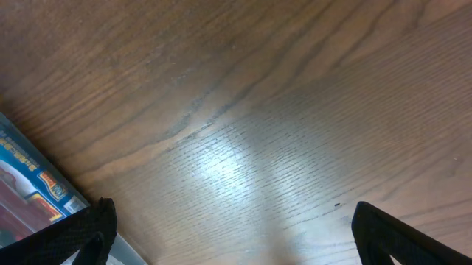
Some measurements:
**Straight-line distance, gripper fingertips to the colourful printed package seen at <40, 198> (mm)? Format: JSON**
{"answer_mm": 250}

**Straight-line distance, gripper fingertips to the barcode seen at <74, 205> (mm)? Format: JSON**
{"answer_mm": 243}

